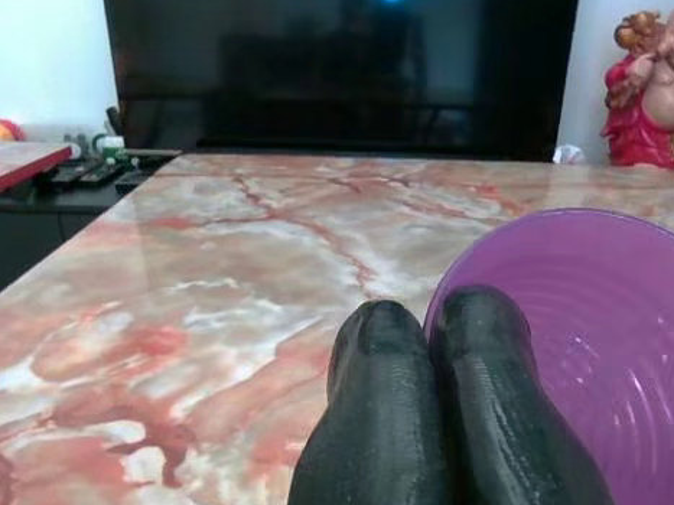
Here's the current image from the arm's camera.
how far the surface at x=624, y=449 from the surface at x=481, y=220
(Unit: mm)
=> 584 mm
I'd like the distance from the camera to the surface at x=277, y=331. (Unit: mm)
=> 439 mm
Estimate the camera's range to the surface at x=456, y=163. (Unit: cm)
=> 96.0 cm
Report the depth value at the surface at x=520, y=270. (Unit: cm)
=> 12.7 cm
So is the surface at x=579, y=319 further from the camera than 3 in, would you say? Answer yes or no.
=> yes
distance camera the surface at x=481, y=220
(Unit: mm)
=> 692 mm
